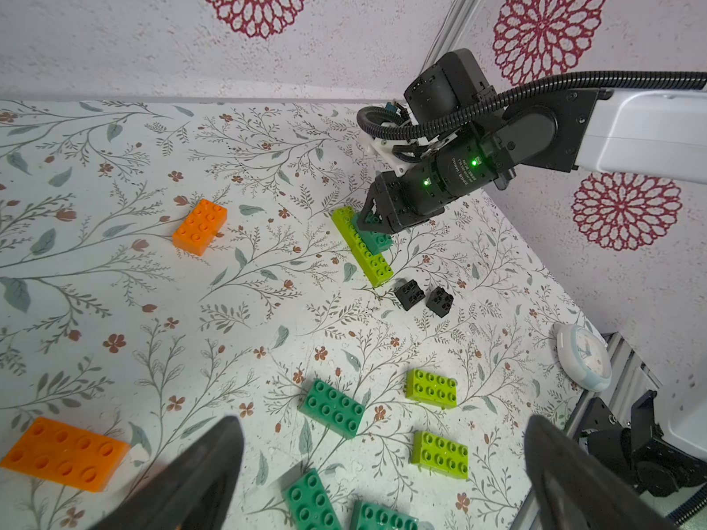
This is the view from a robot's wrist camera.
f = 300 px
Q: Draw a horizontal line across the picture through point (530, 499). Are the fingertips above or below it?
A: Above.
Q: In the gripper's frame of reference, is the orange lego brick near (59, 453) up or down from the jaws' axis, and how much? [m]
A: Down by 0.131 metres.
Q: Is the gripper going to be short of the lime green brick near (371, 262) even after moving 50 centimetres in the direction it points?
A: Nope.
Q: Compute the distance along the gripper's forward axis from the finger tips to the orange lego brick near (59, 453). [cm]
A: About 7.4 centimetres.
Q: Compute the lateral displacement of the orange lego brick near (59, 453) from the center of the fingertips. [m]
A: Left by 0.244 metres.
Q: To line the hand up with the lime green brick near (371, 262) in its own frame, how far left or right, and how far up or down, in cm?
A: Left by 2.5 centimetres, down by 11.1 centimetres.
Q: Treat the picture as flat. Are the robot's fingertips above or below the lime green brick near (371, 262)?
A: Below.
